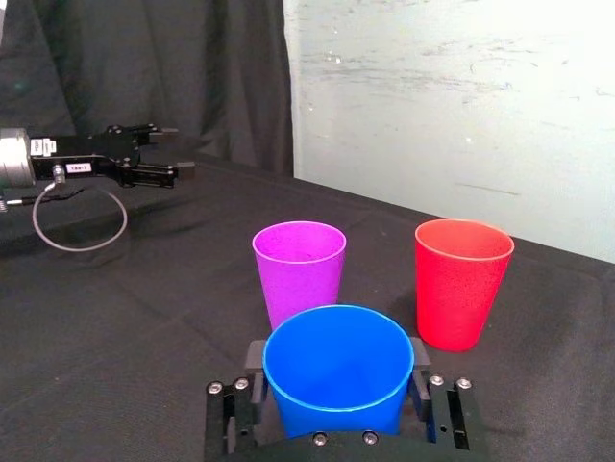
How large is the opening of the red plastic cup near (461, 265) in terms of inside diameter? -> 2.4 inches
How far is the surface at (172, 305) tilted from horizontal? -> 0 deg
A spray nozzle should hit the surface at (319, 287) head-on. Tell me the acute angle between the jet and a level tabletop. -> 8 deg
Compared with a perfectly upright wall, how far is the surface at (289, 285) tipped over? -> 9 deg
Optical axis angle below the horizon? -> 25 deg
